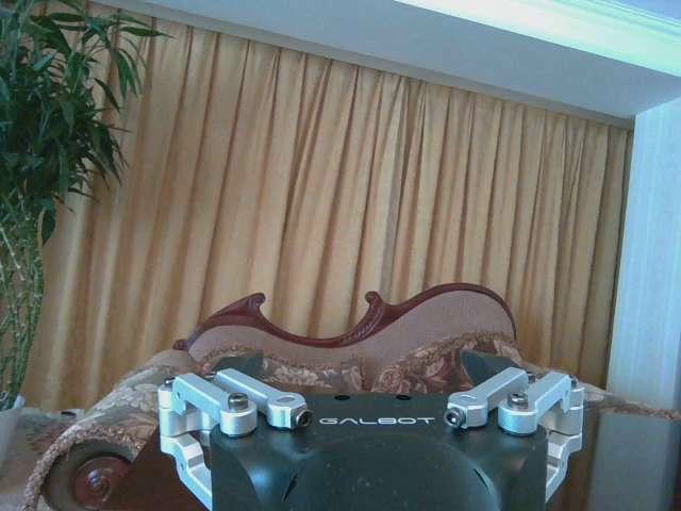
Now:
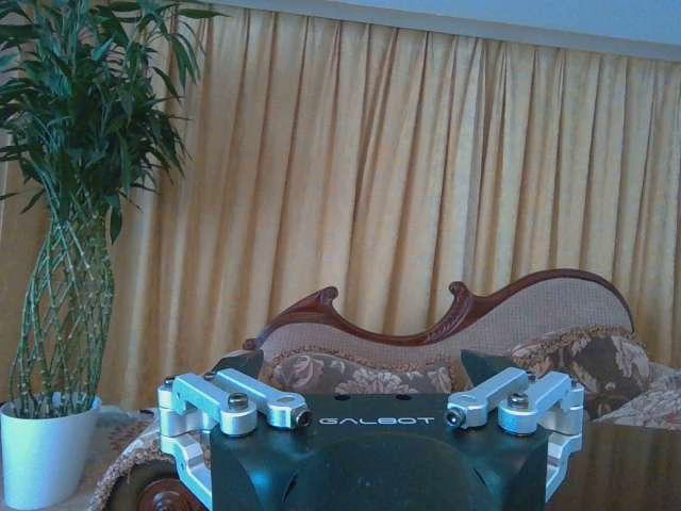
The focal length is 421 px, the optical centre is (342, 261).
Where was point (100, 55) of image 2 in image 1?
[42, 66]
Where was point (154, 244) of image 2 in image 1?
[85, 245]
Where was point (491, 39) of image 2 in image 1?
[412, 78]
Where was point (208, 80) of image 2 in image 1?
[147, 93]
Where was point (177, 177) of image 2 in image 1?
[113, 183]
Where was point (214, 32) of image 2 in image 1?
[155, 48]
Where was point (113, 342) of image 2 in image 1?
[36, 342]
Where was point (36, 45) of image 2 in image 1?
out of view
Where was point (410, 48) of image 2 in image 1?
[342, 78]
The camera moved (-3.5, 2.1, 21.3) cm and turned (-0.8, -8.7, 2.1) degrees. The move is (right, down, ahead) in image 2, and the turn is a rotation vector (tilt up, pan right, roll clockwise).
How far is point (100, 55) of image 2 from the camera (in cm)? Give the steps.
Same point in image 1: (42, 66)
Lens distortion: small
With the camera's turn undone = (42, 66) rotated by (0.8, 8.7, -2.1) degrees = (122, 86)
Disparity in y = 86 − 55 = 31 px
Pixels from centre = 86 − 261 = -175 px
Depth = (focal length × move down − pixels from centre × move ahead) / disparity = (421 × 2.1 − (-175) × 21.3) / 31 = (884.1 − (-3727.5)) / 31 = 4611.6 / 31 = 148.8 cm
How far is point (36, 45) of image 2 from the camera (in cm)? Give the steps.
Same point in image 1: out of view, so can't triangulate
Depth ≈ 151.3 cm
